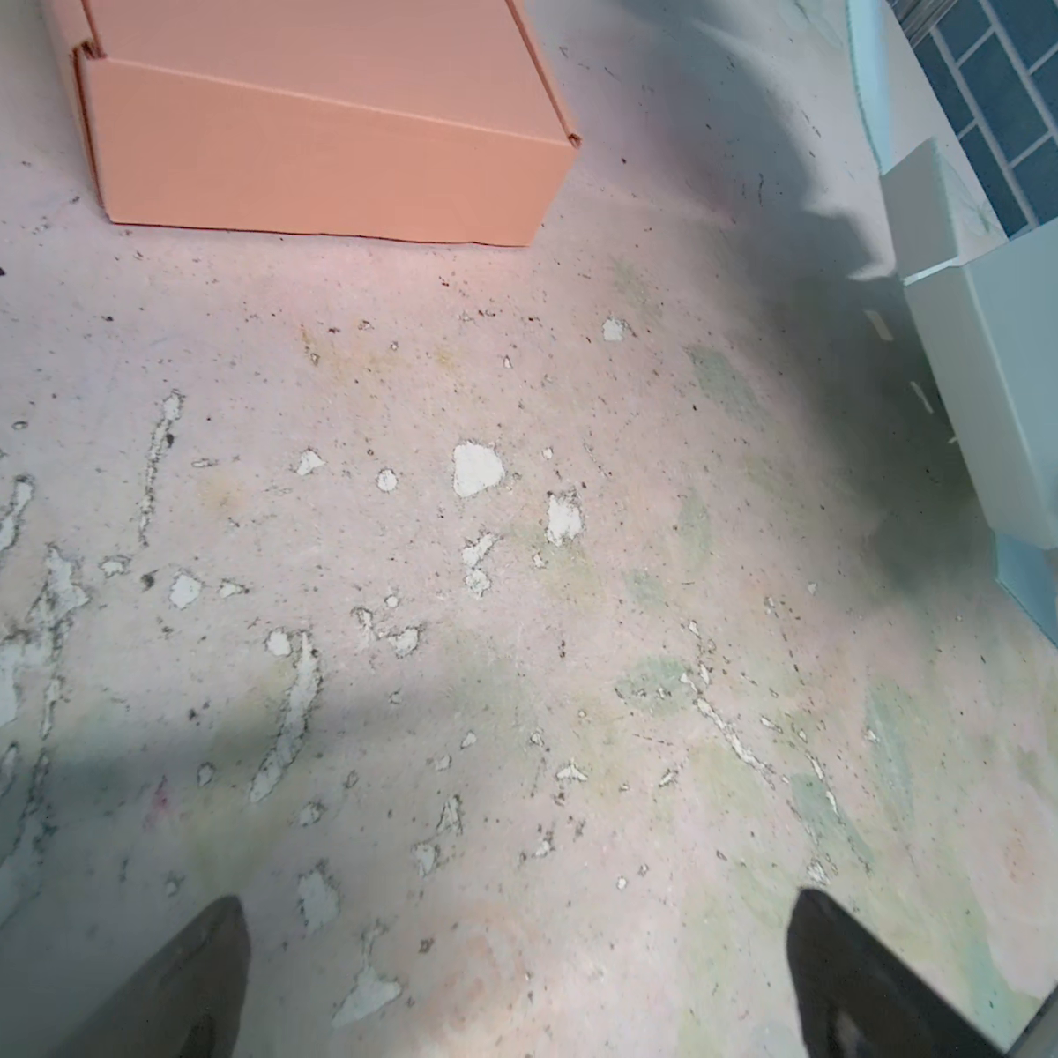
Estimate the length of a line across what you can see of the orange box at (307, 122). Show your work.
Actual span ≈ 14.9 cm
Edges: (78, 122), (570, 122)
Span in pixels = 570 - 78 = 492 px
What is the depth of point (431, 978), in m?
0.15
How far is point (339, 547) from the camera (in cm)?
17.1
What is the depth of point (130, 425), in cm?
15.6
